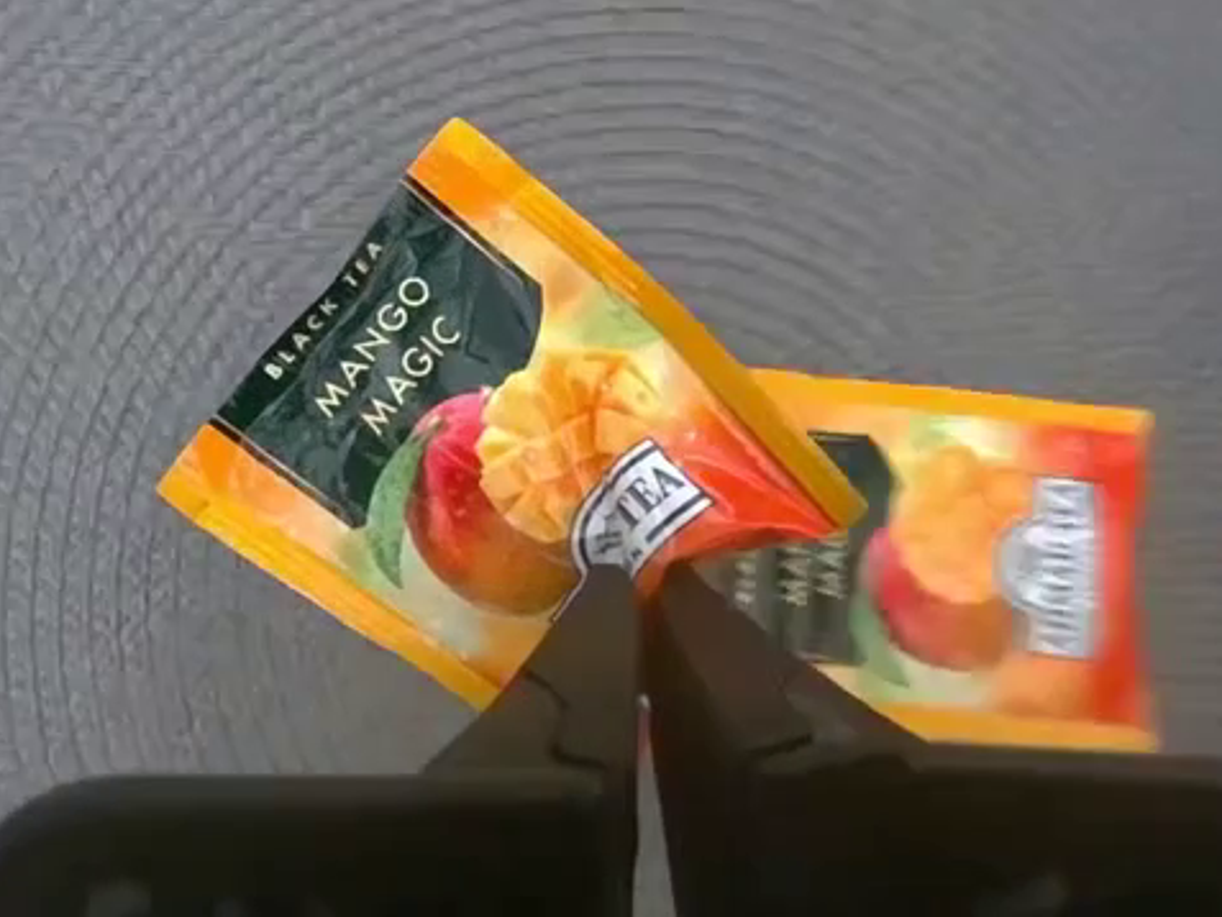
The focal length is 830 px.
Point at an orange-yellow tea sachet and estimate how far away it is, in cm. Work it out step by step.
Pixel: (495, 429)
Edges: (388, 647), (670, 295)
Apparent size = √((670 - 388)² + (647 - 295)²) = 451 px
Real size ≈ 6.0 cm
Distance = focal length × real size / apparent size = 830 × 6.0 / 451 = 11.0 cm
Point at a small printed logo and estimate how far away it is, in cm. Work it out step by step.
Pixel: (1049, 549)
Edges: (1049, 477), (1049, 654)
Apparent size = 654 - 477 = 177 px
Real size ≈ 3.3 cm
Distance = focal length × real size / apparent size = 830 × 3.3 / 177 = 15.5 cm
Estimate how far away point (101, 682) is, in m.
0.152
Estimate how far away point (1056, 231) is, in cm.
16.7
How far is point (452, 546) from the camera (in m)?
0.111
